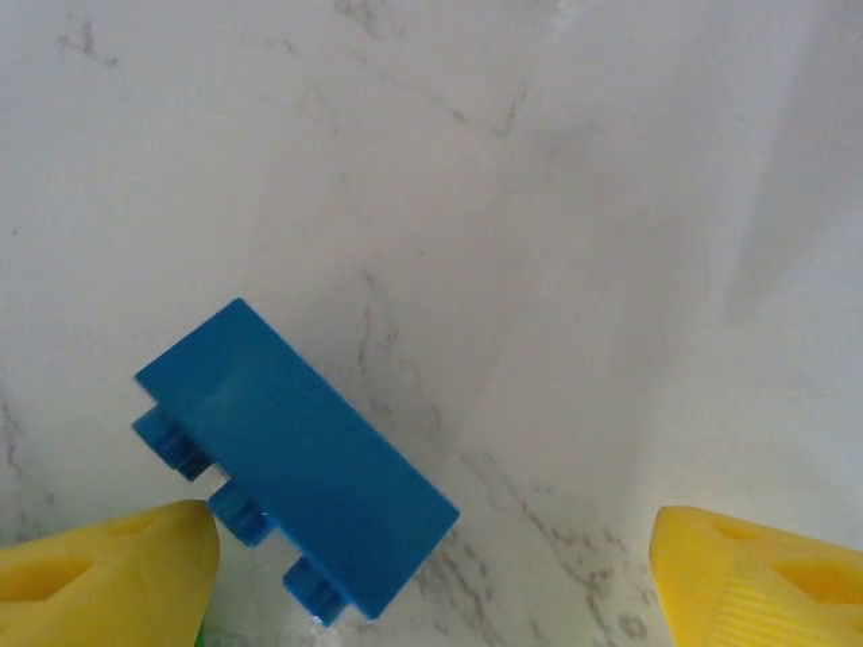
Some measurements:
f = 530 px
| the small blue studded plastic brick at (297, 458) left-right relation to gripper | Left |
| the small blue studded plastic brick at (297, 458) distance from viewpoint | 7.6 centimetres |
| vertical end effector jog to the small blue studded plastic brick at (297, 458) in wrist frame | 2.3 centimetres up |
